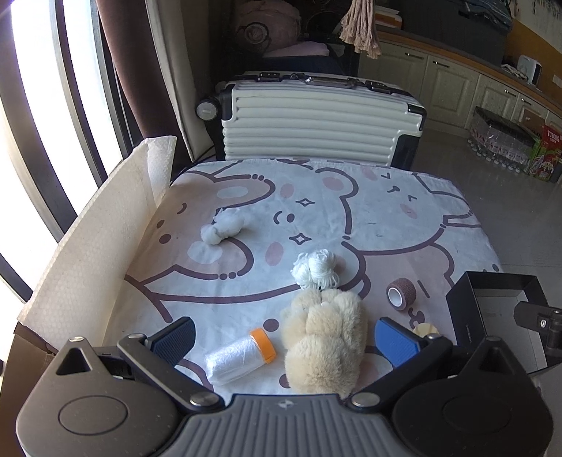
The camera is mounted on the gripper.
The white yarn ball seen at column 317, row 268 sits 0.374 meters from the camera.
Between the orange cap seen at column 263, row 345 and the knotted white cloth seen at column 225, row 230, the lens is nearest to the orange cap.
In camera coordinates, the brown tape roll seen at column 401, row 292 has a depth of 0.349 meters.
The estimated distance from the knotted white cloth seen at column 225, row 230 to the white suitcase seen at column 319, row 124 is 0.333 meters.
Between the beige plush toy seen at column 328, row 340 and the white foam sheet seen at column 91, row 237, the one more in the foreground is the beige plush toy.
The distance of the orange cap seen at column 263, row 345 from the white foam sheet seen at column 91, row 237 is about 0.286 meters.
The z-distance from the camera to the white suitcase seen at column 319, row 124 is 0.592 meters.
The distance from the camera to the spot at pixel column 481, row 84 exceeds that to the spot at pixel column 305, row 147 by 0.452 meters.
